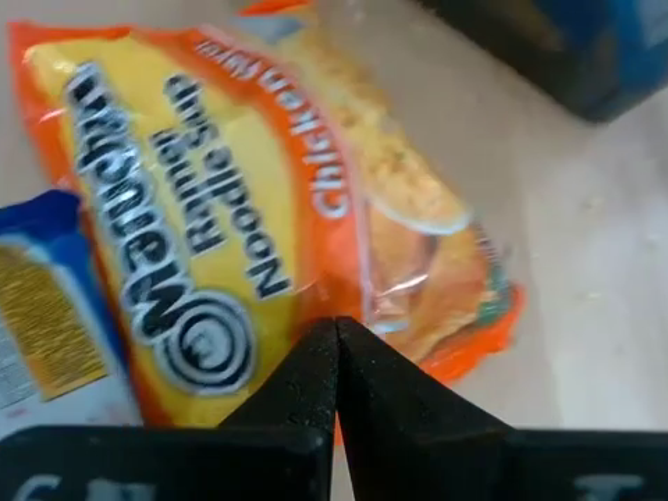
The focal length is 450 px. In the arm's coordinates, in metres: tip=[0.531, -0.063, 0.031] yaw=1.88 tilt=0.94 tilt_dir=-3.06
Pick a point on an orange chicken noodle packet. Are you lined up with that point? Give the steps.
Orange chicken noodle packet: pixel (274, 216)
Going straight down, the gripper lands at: (295, 369)
Error right in the picture ≈ -0.018 m
Error up in the picture ≈ 0.022 m
Picture right, in the arm's axes = (cos(yaw), sin(yaw)) = (cos(1.88), sin(1.88)) = (-0.304, 0.953)
Picture up, in the arm's axes = (-sin(yaw), cos(yaw)) = (-0.953, -0.304)
Move = error right × picture right + error up × picture up = -0.018 × (-0.304, 0.953) + 0.022 × (-0.953, -0.304) = (-0.015, -0.024) m
Target = tip + move = (0.531, -0.063) + (-0.015, -0.024) = (0.516, -0.087) m
Distance to move = √((-0.015)² + (-0.024)²) = 0.028 m
Lined up (within 0.02 m)? 0.028 ≥ 0.02, so no
